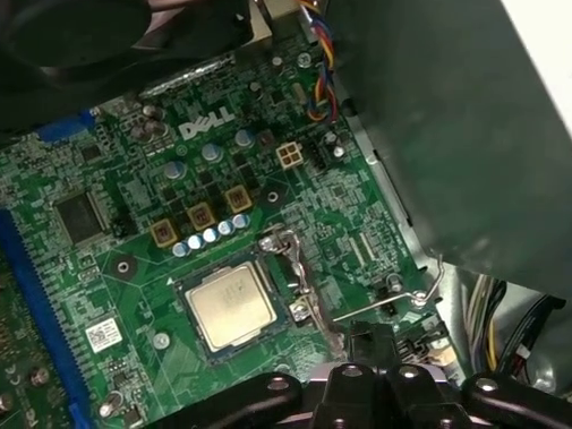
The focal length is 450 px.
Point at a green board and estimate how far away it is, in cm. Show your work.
Position in the image: (114, 286)
Edge pixels: (55, 307), (368, 165)
Span in the image = sqrt((368 - 55)^2 + (307 - 165)^2) = 344 px
Actual span: about 15.9 cm
Depth = focal length * actual span / span in the image = 450 * 15.9 / 344 = 20.8 cm
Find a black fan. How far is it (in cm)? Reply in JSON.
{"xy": [82, 29], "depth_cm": 11.8}
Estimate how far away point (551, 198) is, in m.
0.104
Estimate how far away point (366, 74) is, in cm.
19.4
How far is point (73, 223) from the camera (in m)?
0.203
